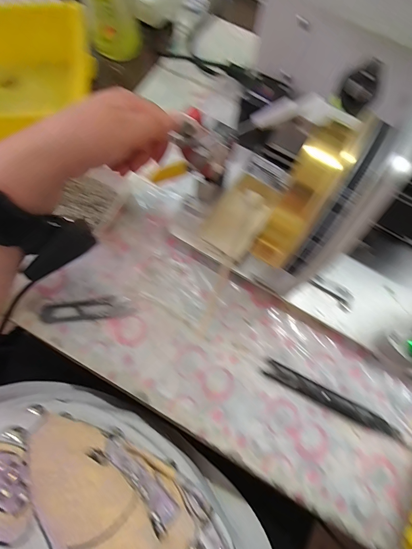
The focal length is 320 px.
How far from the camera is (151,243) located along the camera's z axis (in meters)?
0.37

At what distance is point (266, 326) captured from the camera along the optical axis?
349 mm

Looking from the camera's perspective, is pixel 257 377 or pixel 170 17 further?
pixel 170 17

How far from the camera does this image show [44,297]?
35.0 centimetres

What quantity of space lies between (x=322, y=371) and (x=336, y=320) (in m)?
0.06

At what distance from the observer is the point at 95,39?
17.16 inches

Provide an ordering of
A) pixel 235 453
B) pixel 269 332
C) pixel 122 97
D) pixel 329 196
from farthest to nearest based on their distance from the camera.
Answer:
1. pixel 269 332
2. pixel 235 453
3. pixel 122 97
4. pixel 329 196

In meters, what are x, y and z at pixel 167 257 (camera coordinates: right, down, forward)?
(-0.045, -0.019, 0.366)

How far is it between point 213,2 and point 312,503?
0.70 meters

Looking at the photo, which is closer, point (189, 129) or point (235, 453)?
point (189, 129)

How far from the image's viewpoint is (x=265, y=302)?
35.7 centimetres

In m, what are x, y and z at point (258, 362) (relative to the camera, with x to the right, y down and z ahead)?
(0.056, 0.093, 0.336)

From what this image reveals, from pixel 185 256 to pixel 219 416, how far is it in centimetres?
17.5

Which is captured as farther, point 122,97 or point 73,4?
point 73,4

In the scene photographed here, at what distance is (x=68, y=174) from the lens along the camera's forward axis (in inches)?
10.20

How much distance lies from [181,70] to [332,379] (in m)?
0.45

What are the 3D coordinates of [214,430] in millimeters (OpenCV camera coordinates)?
(9, 155, 315)

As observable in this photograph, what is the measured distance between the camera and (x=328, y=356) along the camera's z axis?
342 millimetres

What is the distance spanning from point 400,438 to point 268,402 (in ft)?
0.43

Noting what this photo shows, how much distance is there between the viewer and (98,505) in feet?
0.65

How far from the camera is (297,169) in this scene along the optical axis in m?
0.20

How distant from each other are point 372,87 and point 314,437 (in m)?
0.30

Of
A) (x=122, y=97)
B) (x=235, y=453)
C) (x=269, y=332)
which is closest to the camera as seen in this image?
(x=122, y=97)
